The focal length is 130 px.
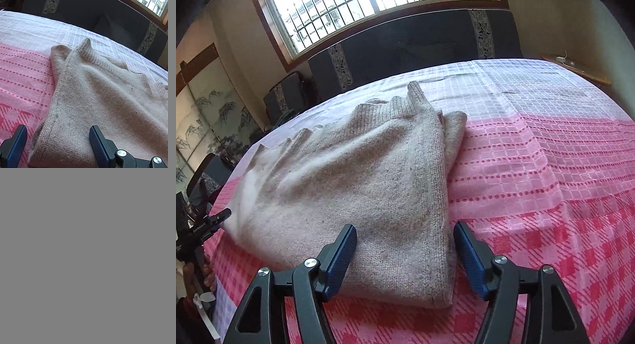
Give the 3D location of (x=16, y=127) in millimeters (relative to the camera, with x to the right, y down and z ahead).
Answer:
(-65, 42, 110)

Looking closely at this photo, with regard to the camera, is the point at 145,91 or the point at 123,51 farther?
the point at 123,51

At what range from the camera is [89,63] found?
8.12 inches

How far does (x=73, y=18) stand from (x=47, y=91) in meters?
1.069

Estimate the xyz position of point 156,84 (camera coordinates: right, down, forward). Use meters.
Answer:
(0.169, -0.003, 0.268)

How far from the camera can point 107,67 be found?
21.9cm

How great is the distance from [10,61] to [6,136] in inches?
4.81

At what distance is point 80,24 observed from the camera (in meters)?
1.084

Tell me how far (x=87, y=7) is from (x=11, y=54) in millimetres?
1050

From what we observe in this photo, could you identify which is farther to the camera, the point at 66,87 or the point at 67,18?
the point at 67,18

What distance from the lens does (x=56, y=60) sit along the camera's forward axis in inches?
7.49

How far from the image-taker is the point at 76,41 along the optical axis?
0.327 metres

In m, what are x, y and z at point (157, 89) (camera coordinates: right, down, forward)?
(0.161, 0.009, 0.252)

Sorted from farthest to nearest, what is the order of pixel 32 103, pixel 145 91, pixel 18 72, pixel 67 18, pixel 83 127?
1. pixel 67 18
2. pixel 145 91
3. pixel 18 72
4. pixel 32 103
5. pixel 83 127

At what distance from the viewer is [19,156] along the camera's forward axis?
0.078m

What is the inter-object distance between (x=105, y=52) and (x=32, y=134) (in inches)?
11.56

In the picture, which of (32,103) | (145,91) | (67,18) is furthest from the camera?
(67,18)

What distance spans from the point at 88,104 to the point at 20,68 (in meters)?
0.112

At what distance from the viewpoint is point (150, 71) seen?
1.398 feet

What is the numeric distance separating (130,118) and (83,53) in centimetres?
12.3

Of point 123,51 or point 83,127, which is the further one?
point 123,51

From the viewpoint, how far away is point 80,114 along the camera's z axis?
12.8 centimetres

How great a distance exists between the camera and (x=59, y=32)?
332 millimetres
